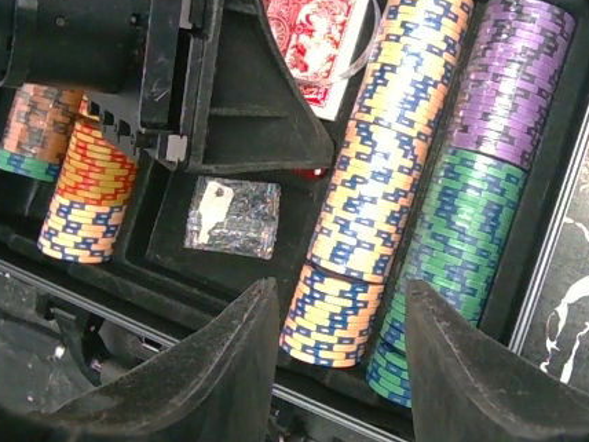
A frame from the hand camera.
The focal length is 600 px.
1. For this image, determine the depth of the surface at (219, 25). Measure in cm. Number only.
21.2
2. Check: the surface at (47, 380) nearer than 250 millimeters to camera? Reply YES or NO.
NO.
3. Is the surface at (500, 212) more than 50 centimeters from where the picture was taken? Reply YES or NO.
NO.
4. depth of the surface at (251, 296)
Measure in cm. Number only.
13.2
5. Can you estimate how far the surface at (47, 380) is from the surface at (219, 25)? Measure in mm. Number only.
269
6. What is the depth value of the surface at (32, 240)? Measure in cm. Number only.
33.7
